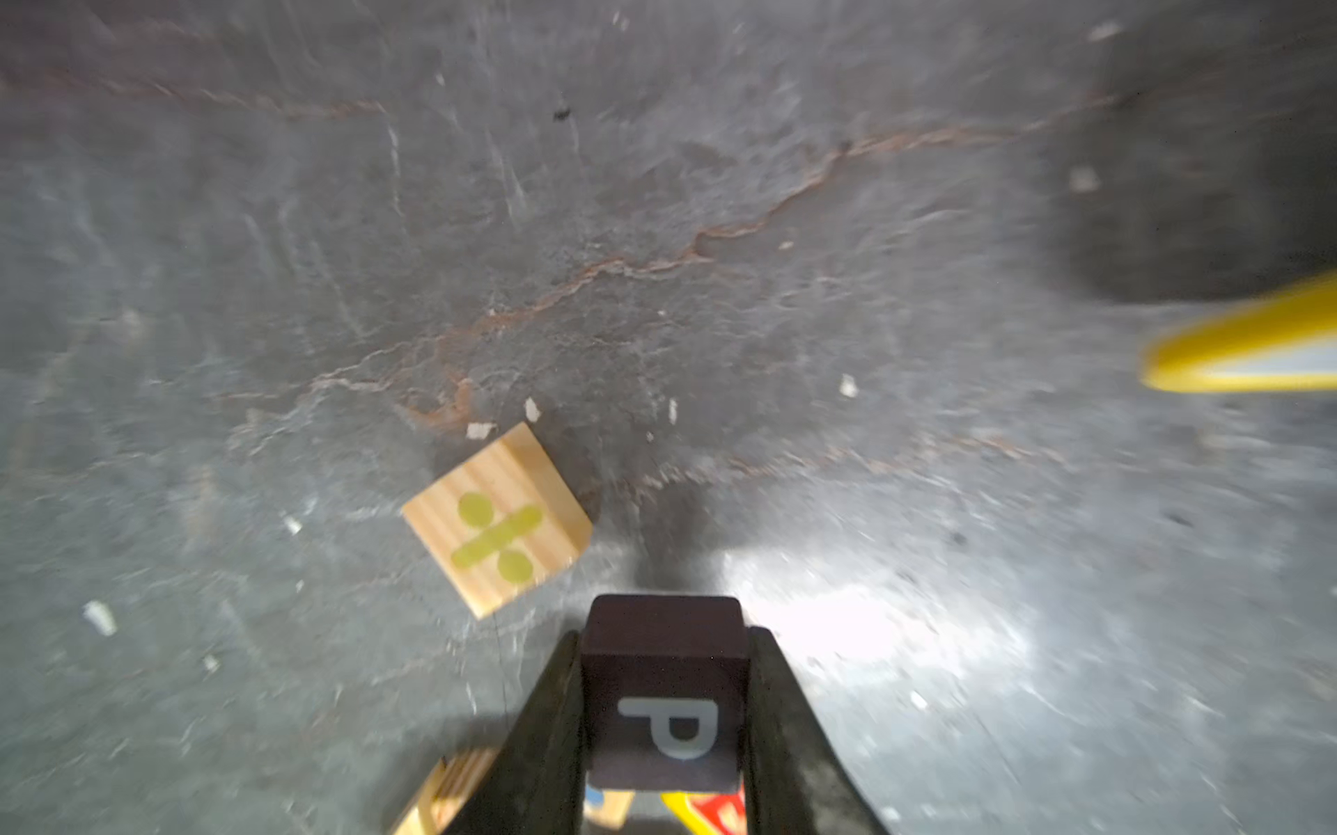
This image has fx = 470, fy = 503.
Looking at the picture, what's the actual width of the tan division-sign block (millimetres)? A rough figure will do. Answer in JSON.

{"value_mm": 33}

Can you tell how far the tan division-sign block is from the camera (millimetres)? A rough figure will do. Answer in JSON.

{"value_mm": 102}

